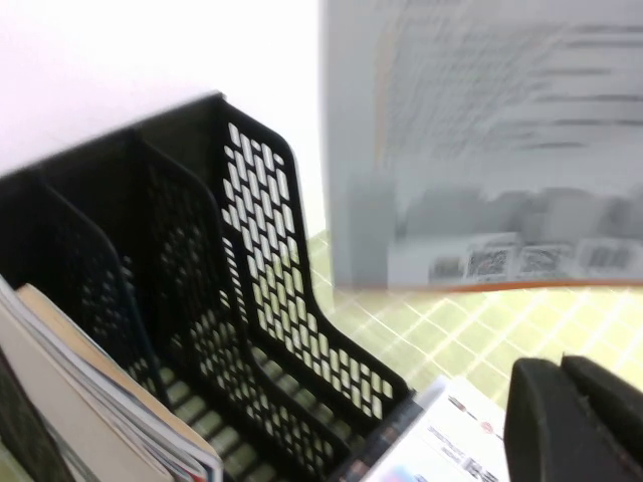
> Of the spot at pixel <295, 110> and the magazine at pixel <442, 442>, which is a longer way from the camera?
the spot at pixel <295, 110>
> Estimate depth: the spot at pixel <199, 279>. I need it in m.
0.503 m
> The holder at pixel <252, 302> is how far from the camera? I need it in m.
0.612 m
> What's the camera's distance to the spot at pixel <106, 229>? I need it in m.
0.479 m
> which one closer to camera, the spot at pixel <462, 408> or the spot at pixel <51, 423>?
the spot at pixel <51, 423>
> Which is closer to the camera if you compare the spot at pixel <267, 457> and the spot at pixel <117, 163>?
the spot at pixel <117, 163>
